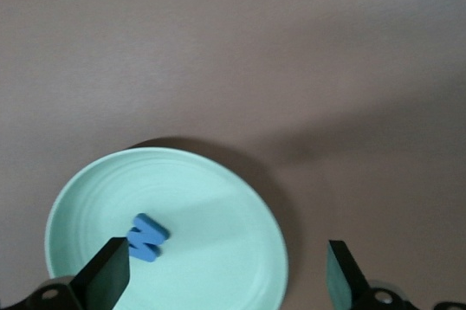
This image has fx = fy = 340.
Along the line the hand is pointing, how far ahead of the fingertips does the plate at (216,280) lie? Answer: 0.123 m
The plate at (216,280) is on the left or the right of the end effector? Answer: left
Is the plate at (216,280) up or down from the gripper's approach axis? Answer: down
